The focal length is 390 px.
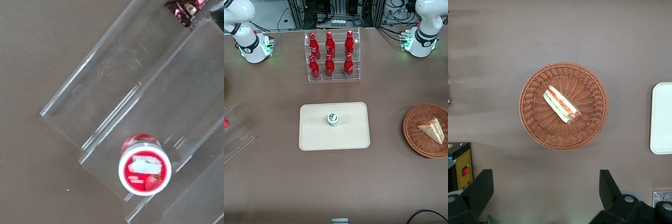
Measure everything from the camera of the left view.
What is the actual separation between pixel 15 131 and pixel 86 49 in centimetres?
15.8

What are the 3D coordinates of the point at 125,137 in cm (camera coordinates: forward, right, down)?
(55.9, 1.9, 3.8)

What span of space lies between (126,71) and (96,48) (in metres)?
0.05

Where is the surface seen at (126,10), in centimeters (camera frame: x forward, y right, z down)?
(54.4, 2.0, -13.6)

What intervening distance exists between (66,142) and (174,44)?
0.21m

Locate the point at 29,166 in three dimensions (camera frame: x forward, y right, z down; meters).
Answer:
(0.576, -0.124, 0.083)

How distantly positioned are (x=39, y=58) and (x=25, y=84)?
0.04m

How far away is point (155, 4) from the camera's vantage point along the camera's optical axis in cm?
54.2

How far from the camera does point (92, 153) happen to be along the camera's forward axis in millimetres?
568

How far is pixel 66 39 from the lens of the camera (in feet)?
1.81

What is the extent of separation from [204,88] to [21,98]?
0.856 feet

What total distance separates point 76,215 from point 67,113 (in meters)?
0.16

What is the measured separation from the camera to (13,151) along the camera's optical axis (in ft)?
1.88

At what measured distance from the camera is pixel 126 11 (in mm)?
545

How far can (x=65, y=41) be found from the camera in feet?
1.81

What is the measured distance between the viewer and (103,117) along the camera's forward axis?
0.56 meters

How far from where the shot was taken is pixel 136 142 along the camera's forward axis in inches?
17.04

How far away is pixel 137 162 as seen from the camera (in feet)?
1.29
